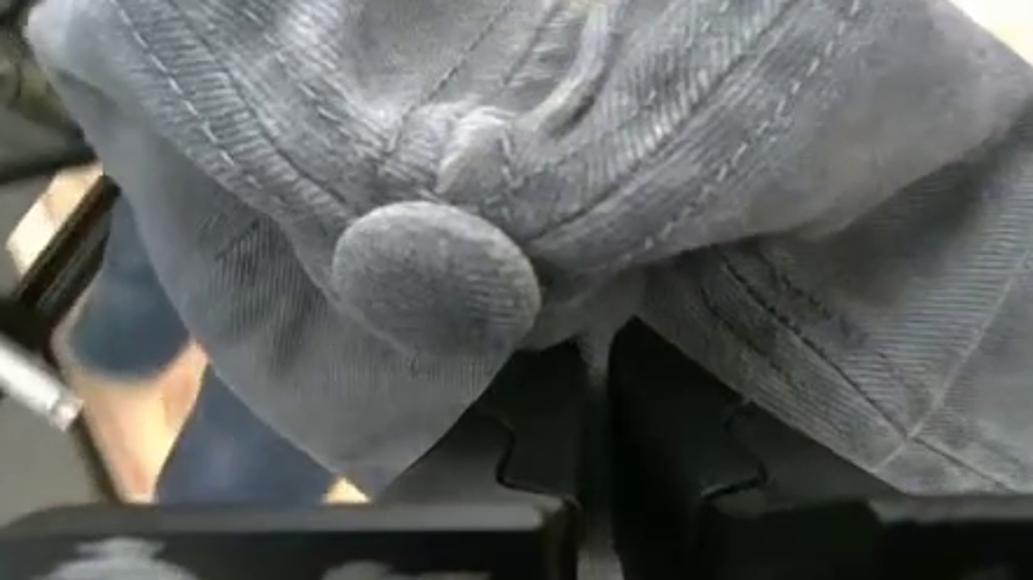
the top button span across = 0.9 in
the top button range from camera = 3.2 in
